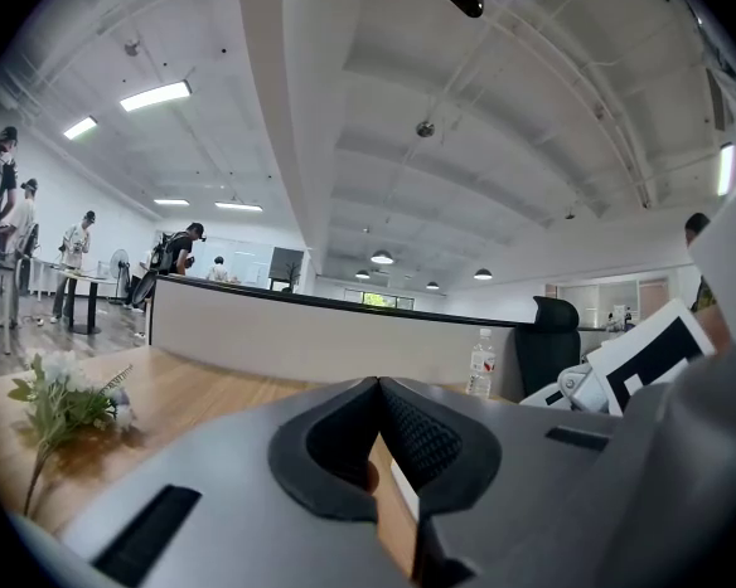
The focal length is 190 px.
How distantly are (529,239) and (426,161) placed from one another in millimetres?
3737

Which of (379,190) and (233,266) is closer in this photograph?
(379,190)

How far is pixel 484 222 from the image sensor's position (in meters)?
4.06

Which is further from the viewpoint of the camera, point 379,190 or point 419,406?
point 379,190

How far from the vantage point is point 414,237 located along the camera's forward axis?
208.47 inches

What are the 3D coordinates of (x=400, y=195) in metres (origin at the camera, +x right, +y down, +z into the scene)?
(0.677, -2.109, 3.739)

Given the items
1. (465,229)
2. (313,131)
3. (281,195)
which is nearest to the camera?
(313,131)

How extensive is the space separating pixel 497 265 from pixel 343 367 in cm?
597.0

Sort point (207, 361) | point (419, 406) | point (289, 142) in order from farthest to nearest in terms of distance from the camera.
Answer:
point (289, 142), point (207, 361), point (419, 406)

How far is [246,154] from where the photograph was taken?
272.1cm

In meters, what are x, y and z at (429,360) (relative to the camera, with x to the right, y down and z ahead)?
(0.216, 0.240, 0.640)

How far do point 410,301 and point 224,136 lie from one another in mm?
6052

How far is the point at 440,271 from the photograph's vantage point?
19.629 feet

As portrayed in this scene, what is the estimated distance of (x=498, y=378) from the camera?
691 millimetres

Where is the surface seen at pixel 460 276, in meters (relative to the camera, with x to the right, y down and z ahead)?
(3.056, -0.573, 5.851)

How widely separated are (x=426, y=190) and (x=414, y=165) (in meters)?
0.72

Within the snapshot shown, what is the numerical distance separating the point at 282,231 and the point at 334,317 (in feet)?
15.63

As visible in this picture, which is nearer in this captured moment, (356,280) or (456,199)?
(456,199)

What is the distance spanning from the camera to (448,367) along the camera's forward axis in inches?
25.68

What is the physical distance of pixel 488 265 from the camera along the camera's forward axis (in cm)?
523.4

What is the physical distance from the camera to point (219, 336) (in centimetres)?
50.9

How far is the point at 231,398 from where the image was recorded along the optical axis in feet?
1.18

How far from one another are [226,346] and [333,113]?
267.8cm
